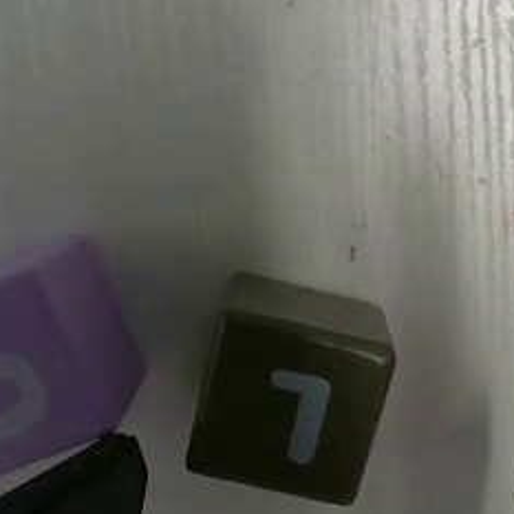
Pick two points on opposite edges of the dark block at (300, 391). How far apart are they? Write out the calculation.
Actual size ≈ 2.9 cm
Opposite edges: (205, 369), (381, 411)
Apparent size = √((381 - 205)² + (411 - 369)²) = 181 px
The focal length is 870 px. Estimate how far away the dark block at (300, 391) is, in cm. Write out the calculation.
Distance from the camera = focal length × actual size / apparent size = 870 × 2.9 / 181 = 13.9 cm
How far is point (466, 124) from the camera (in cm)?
15.4
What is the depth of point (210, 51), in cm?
14.8
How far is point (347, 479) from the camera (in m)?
0.142
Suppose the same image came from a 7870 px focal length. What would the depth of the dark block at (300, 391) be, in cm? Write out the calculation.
Distance from the camera = focal length × actual size / apparent size = 7870 × 2.9 / 181 = 126.1 cm
